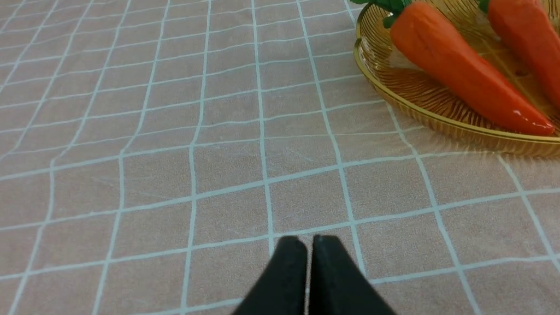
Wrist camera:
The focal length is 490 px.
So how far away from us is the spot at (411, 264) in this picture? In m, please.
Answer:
0.258 meters
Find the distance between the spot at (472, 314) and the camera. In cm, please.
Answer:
23.3 centimeters
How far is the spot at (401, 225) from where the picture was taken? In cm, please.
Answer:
27.8 centimeters
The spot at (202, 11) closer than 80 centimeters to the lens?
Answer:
yes
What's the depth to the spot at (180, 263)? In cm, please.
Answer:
28.1 centimeters
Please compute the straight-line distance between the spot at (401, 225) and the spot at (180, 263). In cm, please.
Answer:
12.7 centimeters
